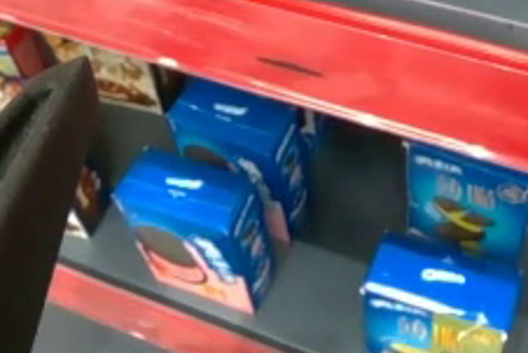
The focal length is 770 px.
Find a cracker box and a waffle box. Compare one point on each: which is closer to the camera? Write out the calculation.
Cracker box: pixel (440, 295), depth ≈ 49.4 cm
Waffle box: pixel (190, 204), depth ≈ 55.8 cm
Comparison: 49.4 < 55.8
Answer: cracker box
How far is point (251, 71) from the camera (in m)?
0.287
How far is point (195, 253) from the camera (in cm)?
58.4
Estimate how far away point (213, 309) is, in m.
0.634
